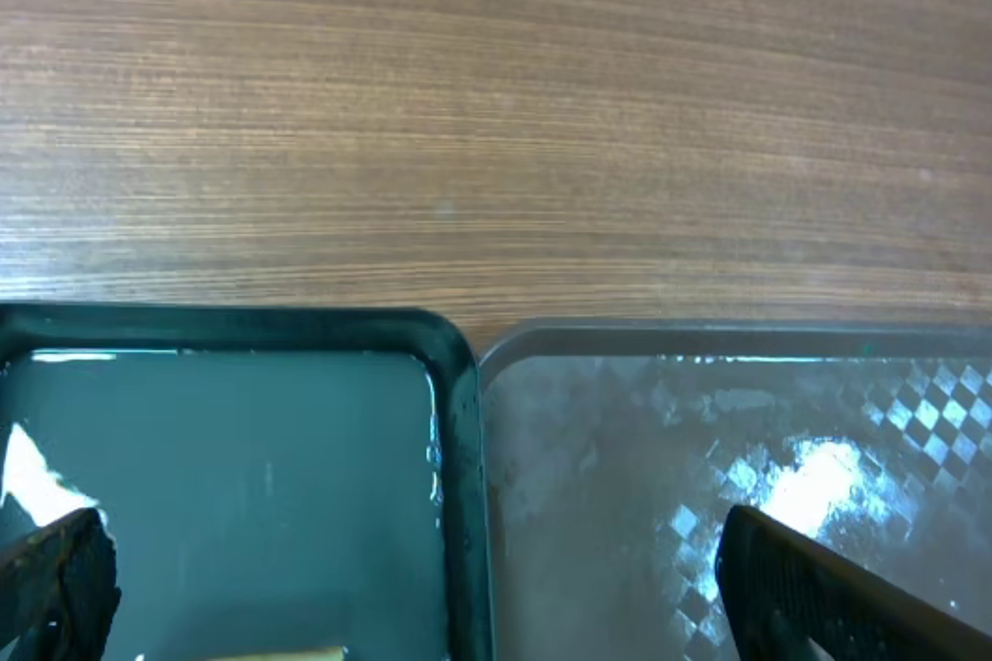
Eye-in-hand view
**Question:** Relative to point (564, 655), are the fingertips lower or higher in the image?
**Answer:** higher

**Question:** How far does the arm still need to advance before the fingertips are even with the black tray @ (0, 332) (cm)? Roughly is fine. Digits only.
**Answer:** 13

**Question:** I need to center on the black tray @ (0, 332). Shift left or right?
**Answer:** left

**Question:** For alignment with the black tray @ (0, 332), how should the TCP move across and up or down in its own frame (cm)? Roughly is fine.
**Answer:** left 15, down 3

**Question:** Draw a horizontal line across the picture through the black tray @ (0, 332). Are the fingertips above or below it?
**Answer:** below

